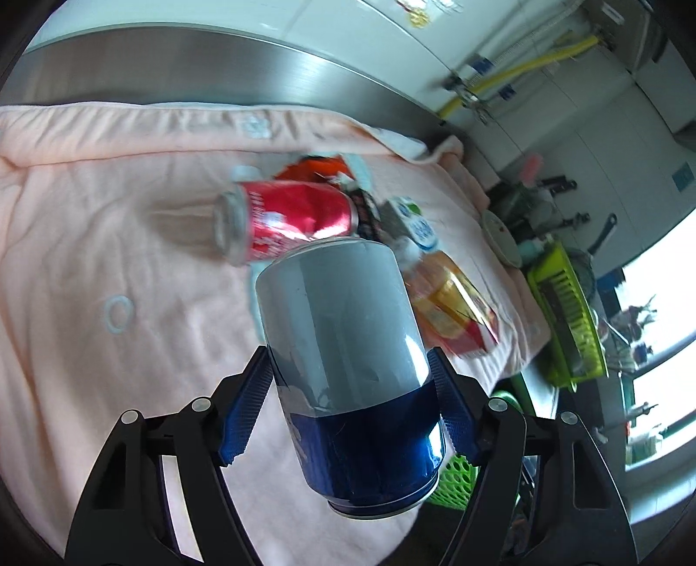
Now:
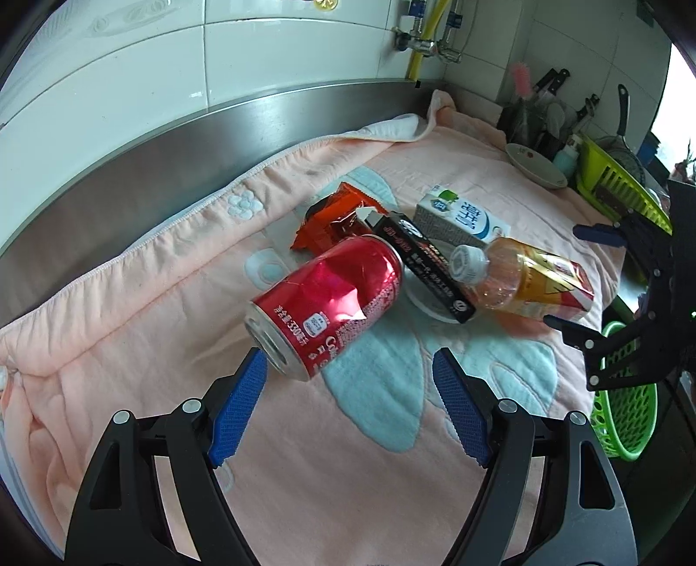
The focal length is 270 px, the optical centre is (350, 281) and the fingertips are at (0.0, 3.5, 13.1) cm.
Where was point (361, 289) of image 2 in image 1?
[318, 221]
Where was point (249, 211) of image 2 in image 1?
[258, 133]
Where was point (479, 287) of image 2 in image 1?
[405, 274]
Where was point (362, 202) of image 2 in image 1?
[347, 173]
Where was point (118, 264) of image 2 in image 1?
[136, 110]
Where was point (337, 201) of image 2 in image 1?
[329, 162]
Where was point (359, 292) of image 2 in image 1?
[315, 222]
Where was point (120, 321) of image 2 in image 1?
[110, 154]
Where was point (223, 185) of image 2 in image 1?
[248, 104]
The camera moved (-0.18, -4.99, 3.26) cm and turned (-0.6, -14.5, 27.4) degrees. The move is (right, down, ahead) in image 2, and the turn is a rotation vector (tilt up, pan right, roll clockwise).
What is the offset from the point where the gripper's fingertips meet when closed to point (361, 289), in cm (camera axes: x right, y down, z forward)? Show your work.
Match in image 1: (318, 221)
Lens distortion: small
Without the rotation = (318, 221) rotated by (0.6, 14.5, -27.4) degrees = (359, 224)
Shift in y = 224 - 289 = -65 px
Pixels from centre = 224 - 281 = -57 px
Depth = (focal length * move down - pixels from centre * move ahead) / shift = (270 * (-4.99) - (-57) * 3.26) / (-65) = (-1347.3 - (-185.82)) / (-65) = -1161.48 / (-65) = 17.9 cm
Right of the camera = (x - centre x) * depth / focal length = (361 - 350) * 17.9 / 270 = 0.7 cm
Down from the camera = (y - centre y) * depth / focal length = (289 - 281) * 17.9 / 270 = 0.5 cm
From the fingertips = (right, down, depth) - fingertips = (0.7, 0.5, 17.9) - (0.0, 3.5, 13.1) = (0.7, -3.0, 4.8) cm
Is that point where the fingertips would close? no
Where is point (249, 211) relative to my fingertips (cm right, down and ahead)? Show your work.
Match in image 1: (258, 133)
Lens distortion: too large to triangulate
Depth ≈ 26.6 cm
Right of the camera ≈ -10.7 cm
Down from the camera ≈ -7.5 cm
From the fingertips = (right, down, depth) - fingertips = (-10.7, -7.5, 26.6) - (0.0, 3.5, 13.1) = (-10.7, -11.0, 13.5) cm
Is that point where the fingertips would close? no
